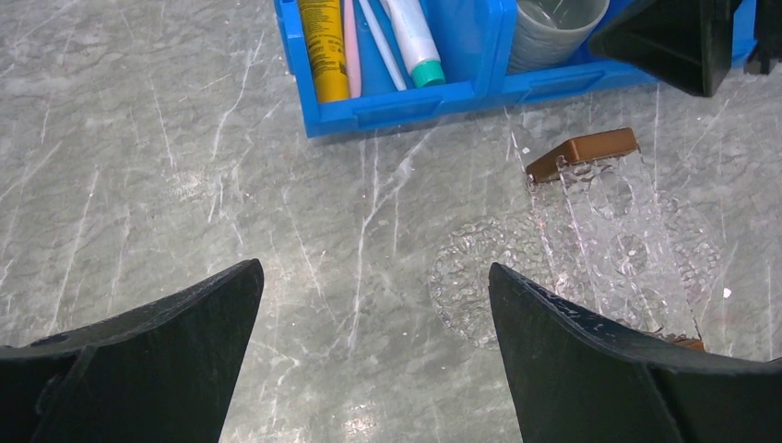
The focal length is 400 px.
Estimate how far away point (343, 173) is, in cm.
36.1
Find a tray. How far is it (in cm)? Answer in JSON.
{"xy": [590, 240], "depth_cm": 37.9}
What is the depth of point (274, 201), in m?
0.35
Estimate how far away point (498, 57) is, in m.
0.30
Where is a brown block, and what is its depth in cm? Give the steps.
Pixel: (583, 152)
Opposite edges: (526, 172), (633, 134)
Size in the image = √((633 − 526)² + (172 − 134)²) = 114 px
Real size ≈ 9.2 cm
Depth = focal length × real size / size in the image = 400 × 9.2 / 114 = 32.3 cm
